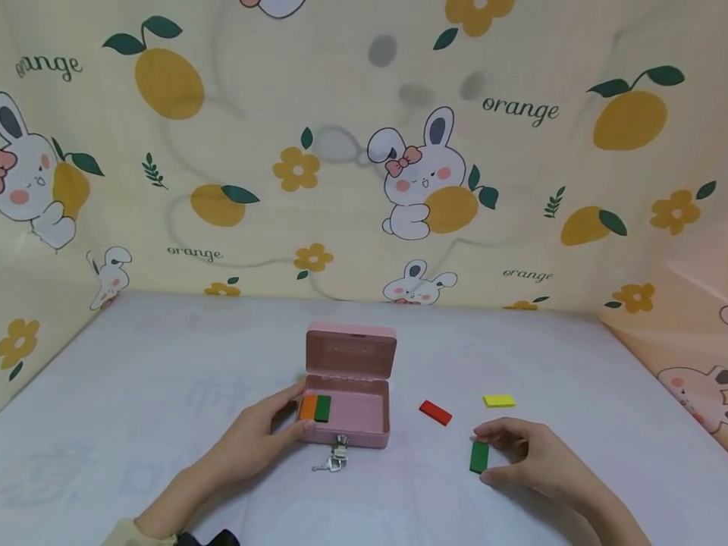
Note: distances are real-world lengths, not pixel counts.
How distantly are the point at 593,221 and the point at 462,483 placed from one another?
0.495 meters

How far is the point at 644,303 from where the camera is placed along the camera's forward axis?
670 mm

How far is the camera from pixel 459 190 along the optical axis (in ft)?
1.877

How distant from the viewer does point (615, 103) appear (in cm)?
49.7

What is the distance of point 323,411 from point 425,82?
509 mm

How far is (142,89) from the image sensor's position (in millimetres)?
448

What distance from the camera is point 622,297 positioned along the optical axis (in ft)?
2.341

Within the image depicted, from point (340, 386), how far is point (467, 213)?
1.191ft

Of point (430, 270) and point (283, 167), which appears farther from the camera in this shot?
point (430, 270)

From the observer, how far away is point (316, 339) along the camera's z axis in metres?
0.538

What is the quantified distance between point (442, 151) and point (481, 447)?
0.454 m

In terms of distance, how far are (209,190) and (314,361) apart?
33.5cm

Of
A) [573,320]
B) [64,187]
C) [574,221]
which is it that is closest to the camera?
[64,187]

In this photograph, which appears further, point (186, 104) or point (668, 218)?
point (668, 218)

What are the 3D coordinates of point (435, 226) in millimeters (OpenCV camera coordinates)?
(121, -86, 618)

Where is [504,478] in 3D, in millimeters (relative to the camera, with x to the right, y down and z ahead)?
(162, 264, 427)

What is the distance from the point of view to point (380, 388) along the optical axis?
52.4 centimetres

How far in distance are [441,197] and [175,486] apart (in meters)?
0.534

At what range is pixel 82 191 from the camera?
55.1 cm

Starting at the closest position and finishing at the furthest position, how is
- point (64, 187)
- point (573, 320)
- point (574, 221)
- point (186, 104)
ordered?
1. point (186, 104)
2. point (64, 187)
3. point (574, 221)
4. point (573, 320)

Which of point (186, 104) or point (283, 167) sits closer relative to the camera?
point (186, 104)

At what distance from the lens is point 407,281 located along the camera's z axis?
28.33 inches

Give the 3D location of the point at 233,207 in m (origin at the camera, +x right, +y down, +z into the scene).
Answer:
(-0.211, -0.117, 0.580)
